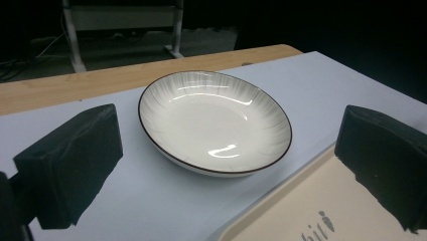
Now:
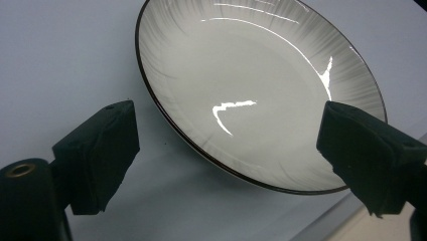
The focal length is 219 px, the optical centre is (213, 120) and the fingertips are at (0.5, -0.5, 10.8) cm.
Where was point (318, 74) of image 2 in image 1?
[254, 115]
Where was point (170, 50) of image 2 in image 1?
[157, 118]
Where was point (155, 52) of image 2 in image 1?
[148, 120]
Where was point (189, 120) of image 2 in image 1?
[174, 151]
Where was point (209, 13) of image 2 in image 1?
[178, 94]
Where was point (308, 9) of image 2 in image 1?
[238, 79]
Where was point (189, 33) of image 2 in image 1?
[167, 107]
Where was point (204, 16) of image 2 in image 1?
[175, 96]
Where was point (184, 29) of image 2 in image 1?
[164, 105]
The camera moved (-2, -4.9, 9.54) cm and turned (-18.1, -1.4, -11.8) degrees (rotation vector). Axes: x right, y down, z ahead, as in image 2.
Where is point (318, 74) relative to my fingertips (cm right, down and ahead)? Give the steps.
Match in image 1: (254, 115)
Lens distortion: small
Corrected for the turn = (254, 115) rotated by (18.1, 1.4, 11.8) degrees = (269, 53)
Parallax in x = 269 - 318 = -49 px
Pixels from centre = 269 - 213 = 56 px
Depth = (focal length * move right - pixels from centre * move ahead) / parallax = (219 * (-2) - 56 * 9.54) / (-49) = (-438 - 534.24) / (-49) = -972.24 / (-49) = 19.8 cm
Right of the camera = (x - centre x) * depth / focal length = (318 - 213) * 19.8 / 219 = 9.5 cm
Down from the camera = (y - centre y) * depth / focal length = (74 - 120) * 19.8 / 219 = -4.2 cm
Offset = (right, down, depth) - fingertips = (9.5, -4.2, 19.8) - (0.5, -0.5, 10.8) = (9.0, -3.7, 9.0) cm
Between the fingers? no
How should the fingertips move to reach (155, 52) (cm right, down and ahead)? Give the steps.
Match in image 1: (148, 120)
Lens distortion: small
Corrected for the turn = (148, 120) rotated by (18.1, 1.4, 11.8) degrees = (159, 35)
Parallax in y = 35 - 52 = -17 px
Pixels from centre = 35 - 120 = -85 px
Depth = (focal length * move down - pixels from centre * move ahead) / parallax = (219 * (-4.9) - (-85) * 9.54) / (-17) = (-1073.1 - (-810.9)) / (-17) = -262.2 / (-17) = 15.4 cm
Right of the camera = (x - centre x) * depth / focal length = (155 - 213) * 15.4 / 219 = -4.1 cm
Down from the camera = (y - centre y) * depth / focal length = (52 - 120) * 15.4 / 219 = -4.8 cm
Offset = (right, down, depth) - fingertips = (-4.1, -4.8, 15.4) - (0.5, -0.5, 10.8) = (-4.6, -4.3, 4.6) cm
Between the fingers? no
